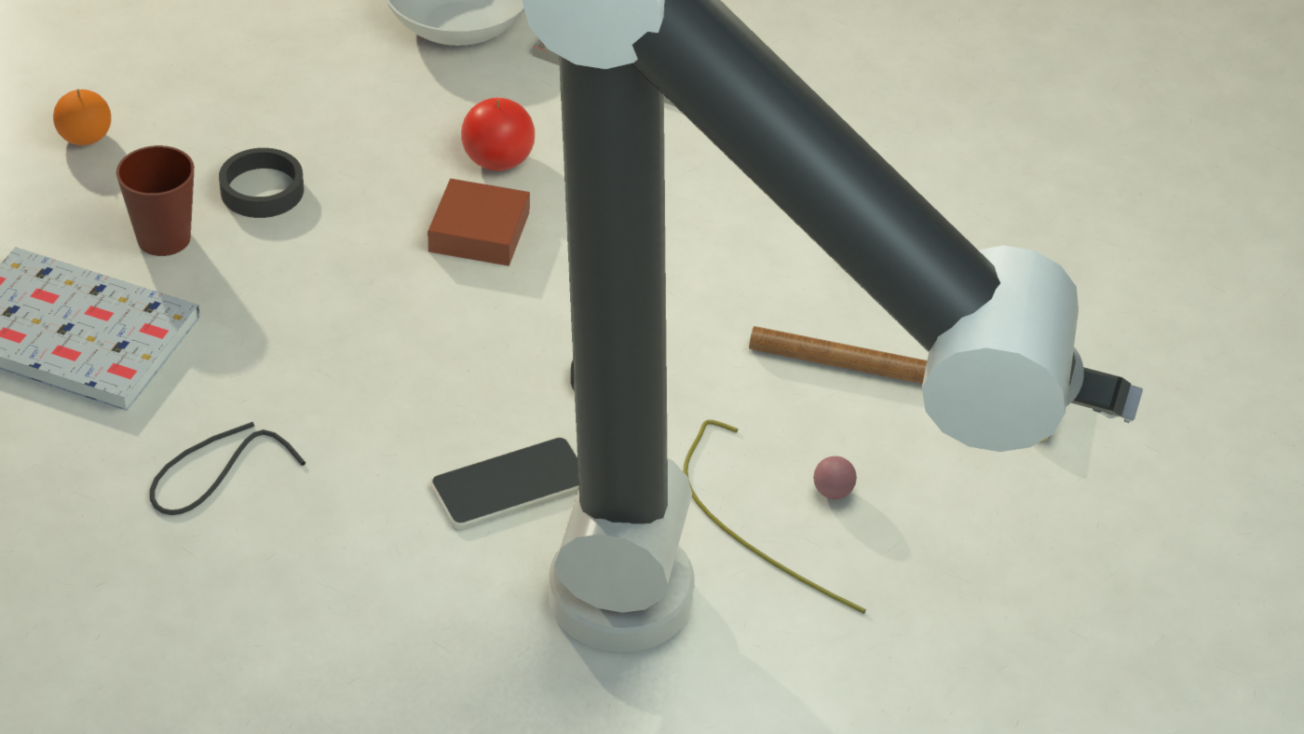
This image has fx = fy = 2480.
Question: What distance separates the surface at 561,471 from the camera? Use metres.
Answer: 2.45 metres

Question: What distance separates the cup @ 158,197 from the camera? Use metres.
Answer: 2.59 metres

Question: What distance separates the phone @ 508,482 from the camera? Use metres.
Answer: 2.44 metres

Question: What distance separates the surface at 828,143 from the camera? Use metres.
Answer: 1.81 metres

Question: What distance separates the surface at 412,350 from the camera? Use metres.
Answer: 2.57 metres

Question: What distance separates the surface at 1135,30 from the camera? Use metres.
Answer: 3.03 metres

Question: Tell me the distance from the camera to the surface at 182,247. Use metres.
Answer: 2.66 metres

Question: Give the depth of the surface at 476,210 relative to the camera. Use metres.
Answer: 2.69 metres

